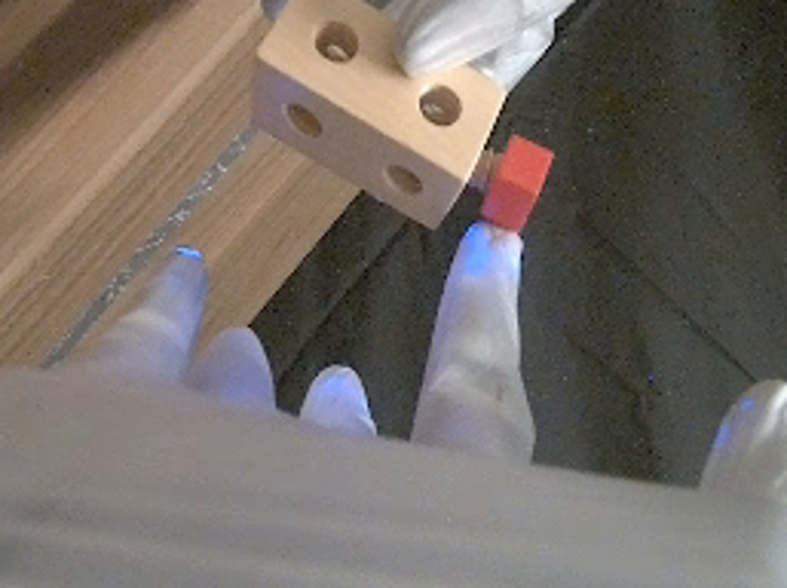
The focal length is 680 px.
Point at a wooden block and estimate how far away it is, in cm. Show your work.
Position in the image: (378, 99)
Opposite edges: (265, 36), (476, 166)
Span in pixels = sqrt((476 - 265)^2 + (166 - 36)^2) = 248 px
True span: about 6.2 cm
Distance = focal length * true span / span in pixels = 680 * 6.2 / 248 = 17.0 cm
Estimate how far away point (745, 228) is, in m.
0.686
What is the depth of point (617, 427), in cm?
64.8
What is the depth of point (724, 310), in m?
0.671
